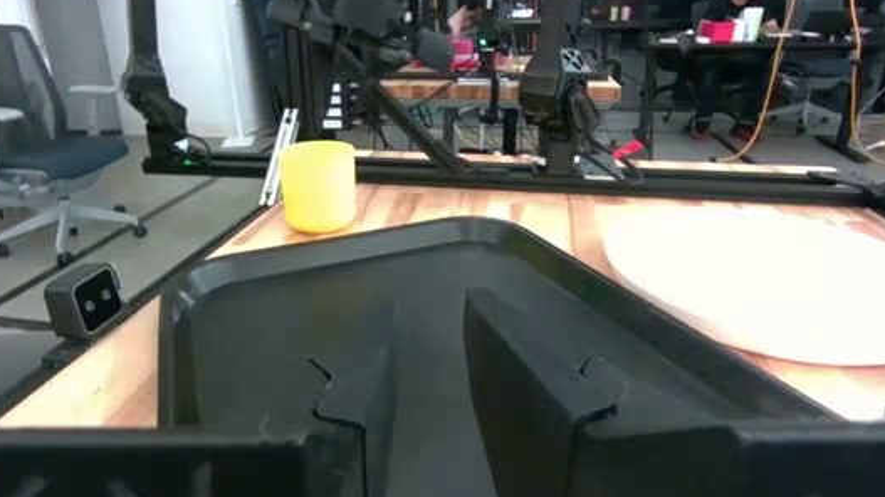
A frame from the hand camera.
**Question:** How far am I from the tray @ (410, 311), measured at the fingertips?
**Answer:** 34.9 cm.

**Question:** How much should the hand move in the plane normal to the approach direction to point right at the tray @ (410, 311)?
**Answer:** 0.4 cm to the right; 17.0 cm down.

